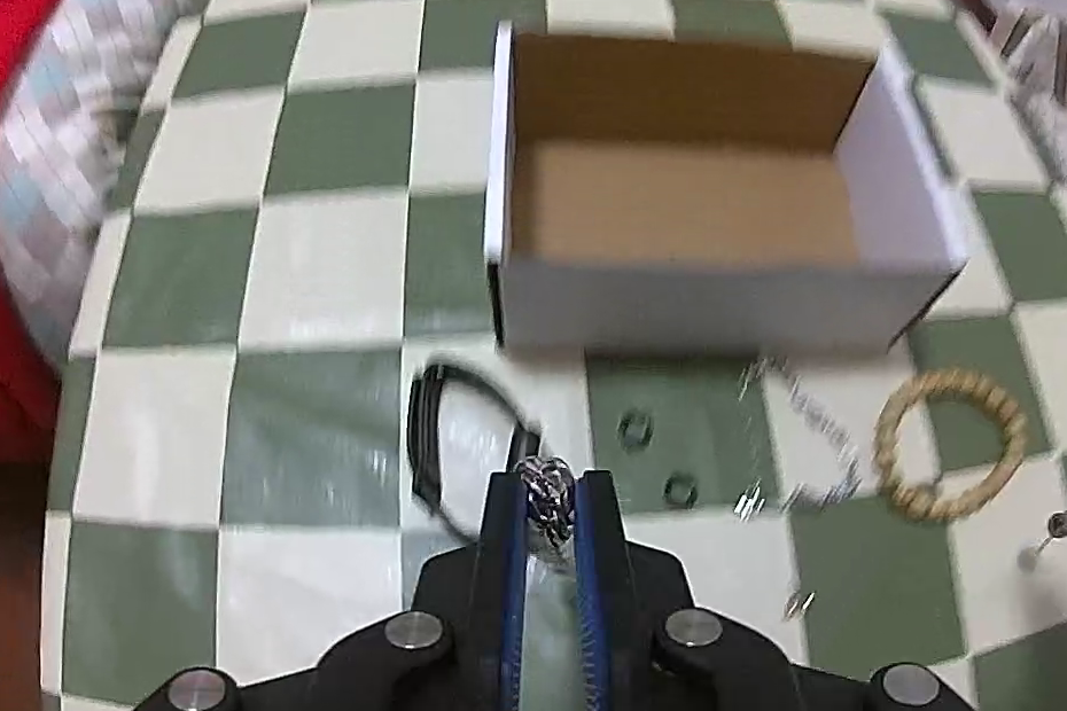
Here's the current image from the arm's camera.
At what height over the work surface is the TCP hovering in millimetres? I'd estimate 131 millimetres.
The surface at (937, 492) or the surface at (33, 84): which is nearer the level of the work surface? The surface at (937, 492) is lower.
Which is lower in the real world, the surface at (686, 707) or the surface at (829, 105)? The surface at (829, 105) is lower.
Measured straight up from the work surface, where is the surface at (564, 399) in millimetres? Its height is 0 millimetres.
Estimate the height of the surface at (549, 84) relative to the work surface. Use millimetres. Its height is 38 millimetres.
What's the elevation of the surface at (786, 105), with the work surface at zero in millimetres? Its height is 33 millimetres.
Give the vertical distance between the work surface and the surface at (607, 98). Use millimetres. It's 30 millimetres up.
